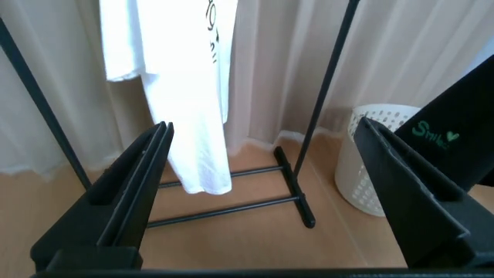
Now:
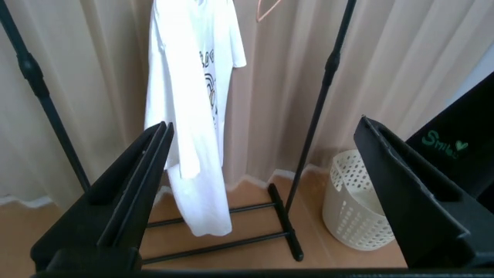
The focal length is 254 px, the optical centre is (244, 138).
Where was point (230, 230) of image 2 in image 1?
[233, 186]
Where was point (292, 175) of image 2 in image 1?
[301, 137]
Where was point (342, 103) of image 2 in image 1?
[362, 49]
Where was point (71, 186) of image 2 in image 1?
[51, 144]
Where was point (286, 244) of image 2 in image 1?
[296, 209]
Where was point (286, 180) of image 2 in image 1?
[294, 142]
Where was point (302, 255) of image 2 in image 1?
[313, 222]
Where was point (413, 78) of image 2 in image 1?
[447, 20]
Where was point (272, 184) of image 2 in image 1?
[279, 147]
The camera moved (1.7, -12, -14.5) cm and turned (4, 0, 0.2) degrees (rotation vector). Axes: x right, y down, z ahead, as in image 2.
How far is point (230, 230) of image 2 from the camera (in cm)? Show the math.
Same point in image 1: (233, 186)
Lens distortion: small
Corrected for the turn = (233, 186) rotated by (-4, 0, -0.2) degrees = (233, 205)
Disparity in y = 205 - 230 = -25 px
Pixels from centre = 205 - 138 = 67 px
Depth = (focal length × move down - pixels from centre × move ahead) / disparity = (254 × (-12) - 67 × (-14.5)) / (-25) = (-3048 - (-971.5)) / (-25) = -2076.5 / (-25) = 83.1 cm
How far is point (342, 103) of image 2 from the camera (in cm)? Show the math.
Same point in image 1: (362, 49)
Lens distortion: small
Corrected for the turn = (362, 49) rotated by (-4, 0, -0.2) degrees = (359, 68)
Disparity in y = 68 - 103 = -35 px
Pixels from centre = 68 - 138 = -70 px
Depth = (focal length × move down - pixels from centre × move ahead) / disparity = (254 × (-12) - (-70) × (-14.5)) / (-35) = (-3048 - 1015) / (-35) = -4063 / (-35) = 116.1 cm
